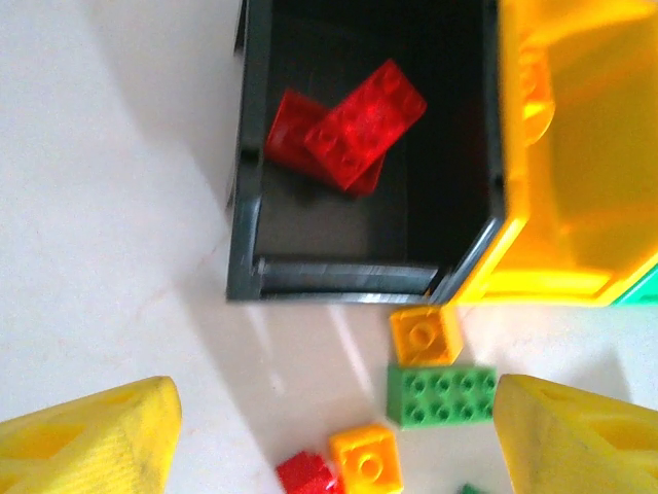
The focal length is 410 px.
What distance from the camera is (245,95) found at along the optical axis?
15.2 cm

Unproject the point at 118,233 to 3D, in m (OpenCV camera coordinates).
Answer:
(-0.107, -0.007, 0.204)

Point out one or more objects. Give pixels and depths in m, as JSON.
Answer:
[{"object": "yellow bin", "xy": [575, 154], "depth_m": 0.277}, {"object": "black bin", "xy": [242, 237], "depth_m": 0.162}]

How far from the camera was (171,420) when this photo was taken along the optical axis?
0.090 m

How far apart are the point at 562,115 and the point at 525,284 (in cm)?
14.1

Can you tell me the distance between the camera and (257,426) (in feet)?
0.709

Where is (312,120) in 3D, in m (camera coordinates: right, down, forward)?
(-0.010, -0.068, 0.220)

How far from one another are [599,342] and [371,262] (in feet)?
0.700

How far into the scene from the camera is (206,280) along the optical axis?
0.215 metres

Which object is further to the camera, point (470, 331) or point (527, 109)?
point (470, 331)

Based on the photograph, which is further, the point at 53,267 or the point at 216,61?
the point at 216,61

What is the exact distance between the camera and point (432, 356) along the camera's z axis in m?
0.229

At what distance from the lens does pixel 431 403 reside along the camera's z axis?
227mm

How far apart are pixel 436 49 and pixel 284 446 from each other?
237 millimetres

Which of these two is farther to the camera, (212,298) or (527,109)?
(527,109)

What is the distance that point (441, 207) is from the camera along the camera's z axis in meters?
0.217

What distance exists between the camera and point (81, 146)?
0.666 ft

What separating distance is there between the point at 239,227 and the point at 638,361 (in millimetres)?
325
